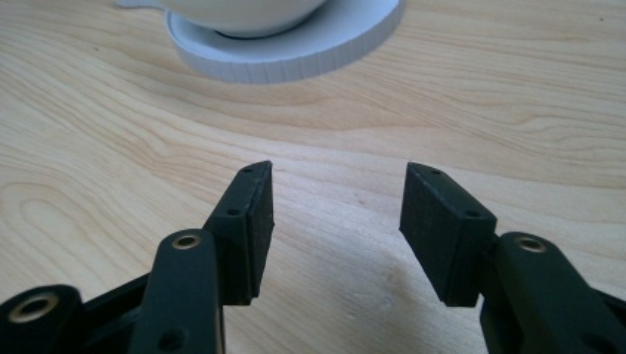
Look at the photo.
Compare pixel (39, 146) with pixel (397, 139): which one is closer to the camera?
I'd say pixel (397, 139).

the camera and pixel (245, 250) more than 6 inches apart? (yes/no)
No

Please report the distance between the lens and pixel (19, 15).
I'd estimate 11.4 inches.

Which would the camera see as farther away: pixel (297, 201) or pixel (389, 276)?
pixel (297, 201)

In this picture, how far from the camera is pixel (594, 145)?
Approximately 5.5 inches.

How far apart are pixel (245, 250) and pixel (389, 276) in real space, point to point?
Best guess: 2.6 inches.

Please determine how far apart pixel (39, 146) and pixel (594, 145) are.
My estimate is 11.3 inches.

